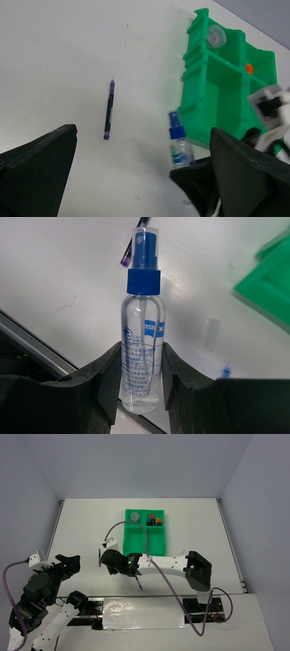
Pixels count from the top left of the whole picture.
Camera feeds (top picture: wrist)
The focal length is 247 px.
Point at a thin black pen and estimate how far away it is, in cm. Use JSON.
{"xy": [109, 109], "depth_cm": 44.1}
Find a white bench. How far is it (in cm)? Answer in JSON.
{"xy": [26, 46], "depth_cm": 41.4}
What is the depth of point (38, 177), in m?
0.10
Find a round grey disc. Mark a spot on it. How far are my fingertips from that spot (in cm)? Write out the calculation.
Where the fingertips would meet: pixel (141, 131), depth ~ 14.9 cm
Round grey disc: pixel (217, 35), depth ~ 60.3 cm
Forward = object depth - fingertip depth = 60.3 - 14.9 = 45.4 cm
Right of the fingertips ~ 16.7 cm
Down from the fingertips ~ -18.6 cm
Total distance = sqrt(forward**2 + right**2 + down**2) = sqrt(45.4**2 + 16.7**2 + (-18.6)**2) = 51.8 cm
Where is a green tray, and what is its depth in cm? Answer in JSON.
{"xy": [201, 101], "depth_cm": 46.1}
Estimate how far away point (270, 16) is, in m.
0.77
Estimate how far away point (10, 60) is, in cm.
39.3
